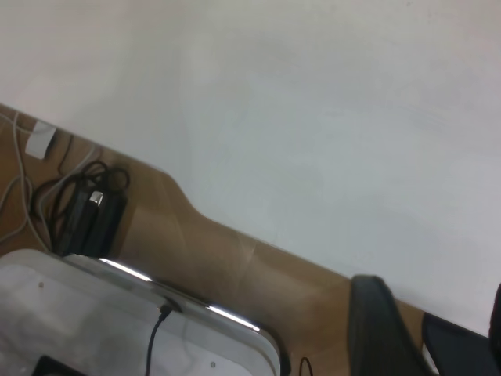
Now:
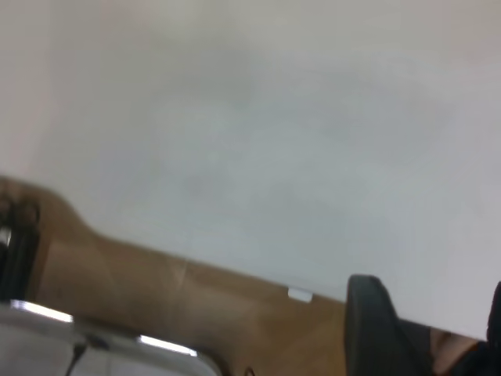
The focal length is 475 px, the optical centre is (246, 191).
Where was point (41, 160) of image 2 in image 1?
[156, 144]
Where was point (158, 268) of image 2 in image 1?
[229, 243]
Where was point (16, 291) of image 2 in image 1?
[102, 248]
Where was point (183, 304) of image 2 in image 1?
[249, 281]
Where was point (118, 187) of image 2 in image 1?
[218, 174]
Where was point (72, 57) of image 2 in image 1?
[190, 54]
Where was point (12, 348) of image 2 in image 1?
[102, 299]
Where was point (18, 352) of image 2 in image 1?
[107, 304]
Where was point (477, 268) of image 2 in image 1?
out of view
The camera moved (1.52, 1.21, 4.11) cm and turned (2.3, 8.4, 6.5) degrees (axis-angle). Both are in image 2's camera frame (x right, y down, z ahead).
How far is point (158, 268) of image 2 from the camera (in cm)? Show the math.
Same point in image 1: (229, 243)
Lens distortion: small
With the camera's turn undone = (229, 243) rotated by (-2.3, -8.4, -6.5) degrees = (166, 269)
Shift in x = 166 - 158 = 8 px, too small to triangulate
Depth ≈ 144.4 cm
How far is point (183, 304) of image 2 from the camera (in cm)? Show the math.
Same point in image 1: (249, 281)
Lens distortion: small
With the camera's turn undone = (249, 281) rotated by (-2.3, -8.4, -6.5) degrees = (190, 305)
Shift in x = 190 - 183 = 7 px, too small to triangulate
Depth ≈ 143.0 cm
